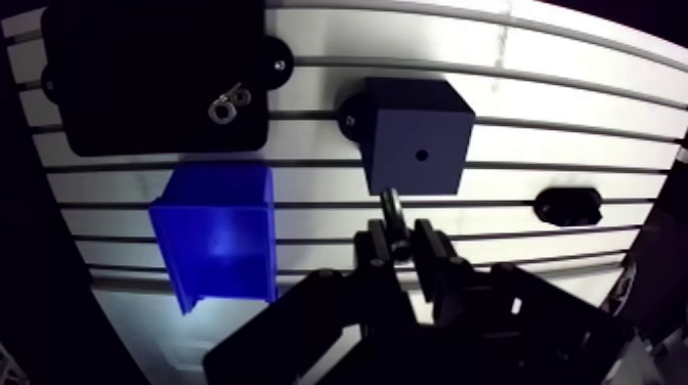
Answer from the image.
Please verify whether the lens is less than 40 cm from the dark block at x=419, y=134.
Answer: yep
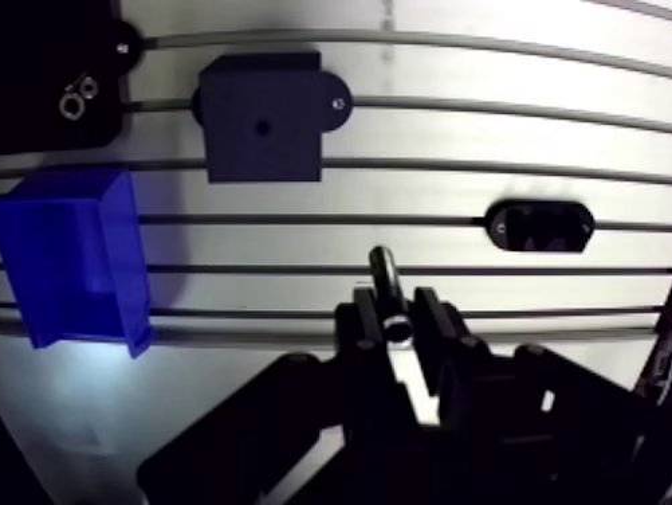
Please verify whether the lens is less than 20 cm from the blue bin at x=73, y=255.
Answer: nope
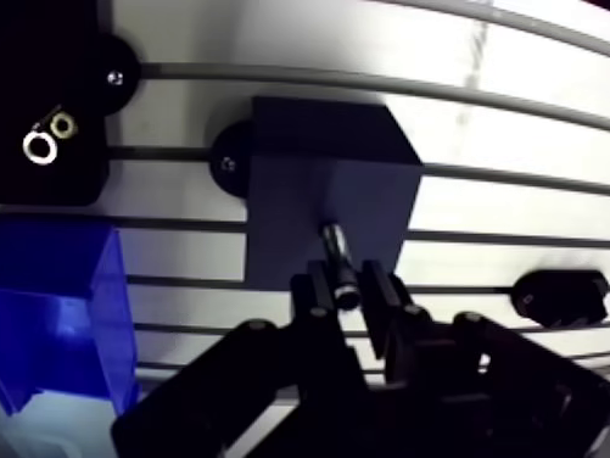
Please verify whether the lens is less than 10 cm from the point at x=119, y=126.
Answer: nope
